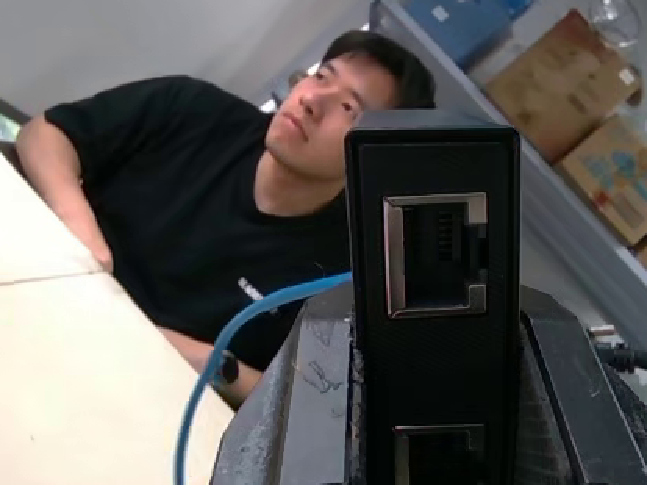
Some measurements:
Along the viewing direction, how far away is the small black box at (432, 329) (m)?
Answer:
0.075m
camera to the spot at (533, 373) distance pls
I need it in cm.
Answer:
6.9cm
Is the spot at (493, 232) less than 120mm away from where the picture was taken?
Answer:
yep
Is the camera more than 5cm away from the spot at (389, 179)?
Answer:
yep
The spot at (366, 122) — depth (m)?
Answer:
0.082m
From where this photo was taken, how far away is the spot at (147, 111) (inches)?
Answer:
37.2in
